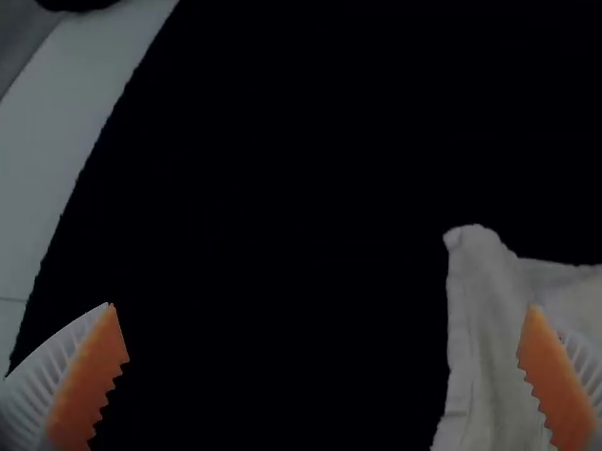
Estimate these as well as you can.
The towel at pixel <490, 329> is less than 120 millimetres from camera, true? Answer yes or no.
No.
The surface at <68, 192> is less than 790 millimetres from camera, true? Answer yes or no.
Yes.
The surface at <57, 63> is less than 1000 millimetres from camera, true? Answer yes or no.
Yes.
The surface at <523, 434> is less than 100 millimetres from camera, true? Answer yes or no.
No.
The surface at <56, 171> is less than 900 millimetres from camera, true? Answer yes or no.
Yes.
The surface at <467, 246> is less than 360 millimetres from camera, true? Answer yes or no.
Yes.
